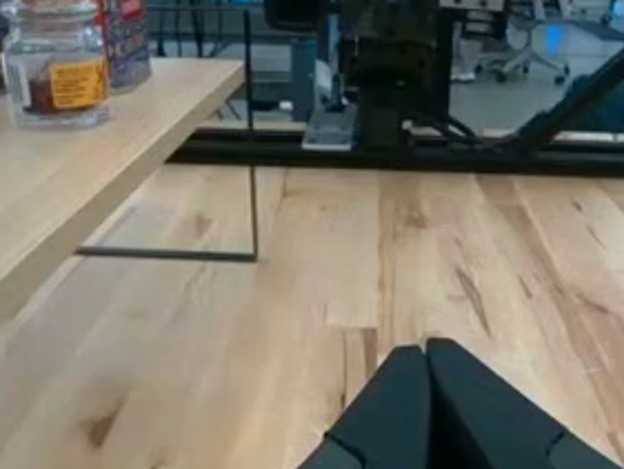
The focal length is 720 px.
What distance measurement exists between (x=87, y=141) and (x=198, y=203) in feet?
1.260

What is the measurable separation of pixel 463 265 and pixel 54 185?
376mm

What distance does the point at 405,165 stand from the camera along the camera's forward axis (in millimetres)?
796

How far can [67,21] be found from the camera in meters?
0.306

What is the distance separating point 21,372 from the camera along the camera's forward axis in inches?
17.26

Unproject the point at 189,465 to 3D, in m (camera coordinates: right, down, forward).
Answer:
(-0.060, 0.115, 0.359)

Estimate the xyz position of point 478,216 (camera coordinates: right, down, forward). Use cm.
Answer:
(15.7, -1.7, 66.9)

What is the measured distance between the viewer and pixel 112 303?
518 millimetres

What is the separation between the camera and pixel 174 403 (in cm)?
40.8

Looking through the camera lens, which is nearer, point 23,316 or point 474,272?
point 23,316

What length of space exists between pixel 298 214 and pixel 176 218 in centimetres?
11.0

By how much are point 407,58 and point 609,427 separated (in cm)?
42.1

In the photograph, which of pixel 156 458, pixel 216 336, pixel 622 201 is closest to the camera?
pixel 156 458

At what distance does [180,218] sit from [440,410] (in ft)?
1.951

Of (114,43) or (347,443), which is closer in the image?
(347,443)

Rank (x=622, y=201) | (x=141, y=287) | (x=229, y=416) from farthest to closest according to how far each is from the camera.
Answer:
(x=622, y=201) → (x=141, y=287) → (x=229, y=416)

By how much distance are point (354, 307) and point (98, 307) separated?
178 mm

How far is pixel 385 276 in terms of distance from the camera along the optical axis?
554 mm

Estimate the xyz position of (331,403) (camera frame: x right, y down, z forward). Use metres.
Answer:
(0.012, 0.096, 0.406)

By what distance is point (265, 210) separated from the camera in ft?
2.247

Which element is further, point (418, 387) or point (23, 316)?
point (23, 316)

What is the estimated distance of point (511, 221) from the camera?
0.657 meters

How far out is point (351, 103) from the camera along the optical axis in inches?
31.68
